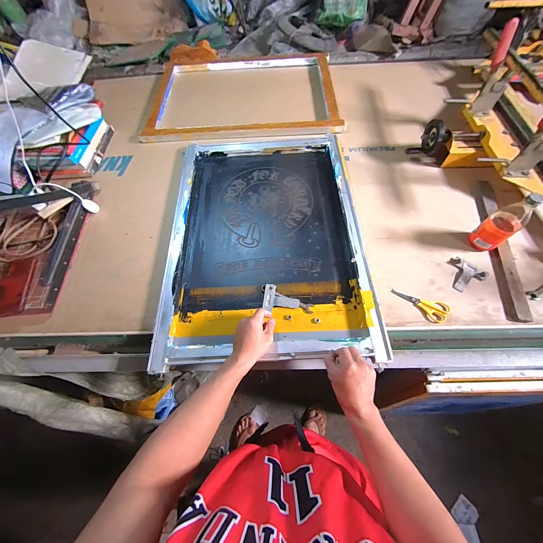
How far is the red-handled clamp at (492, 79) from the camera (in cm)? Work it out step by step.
Edge pixels: (518, 17), (450, 103)
Physical span ~ 32.6 cm
Span in pixels = sqrt((518 - 450)**2 + (103 - 17)**2) = 110 px
Focal length ~ 240 px
Distance = focal length * physical span / span in pixels = 240 * 32.6 / 110 = 71.1 cm
